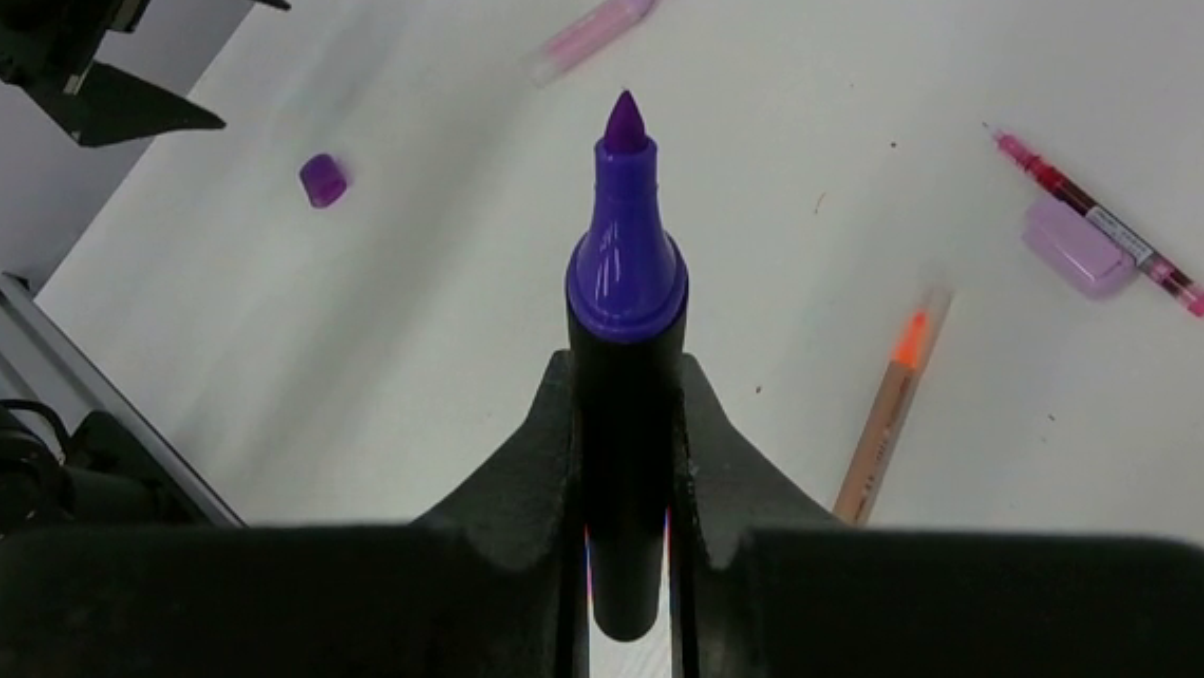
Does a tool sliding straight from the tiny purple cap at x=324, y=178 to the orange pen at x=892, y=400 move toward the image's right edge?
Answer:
yes
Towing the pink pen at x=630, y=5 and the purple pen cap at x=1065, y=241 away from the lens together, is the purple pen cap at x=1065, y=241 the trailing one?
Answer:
yes
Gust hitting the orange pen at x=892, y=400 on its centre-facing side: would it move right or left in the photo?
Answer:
right
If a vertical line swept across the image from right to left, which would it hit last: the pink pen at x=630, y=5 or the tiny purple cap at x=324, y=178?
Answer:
the tiny purple cap
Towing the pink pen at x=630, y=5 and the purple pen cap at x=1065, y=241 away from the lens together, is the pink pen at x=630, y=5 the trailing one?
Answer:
no
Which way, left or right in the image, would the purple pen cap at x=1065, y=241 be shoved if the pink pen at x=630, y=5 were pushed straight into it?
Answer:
right
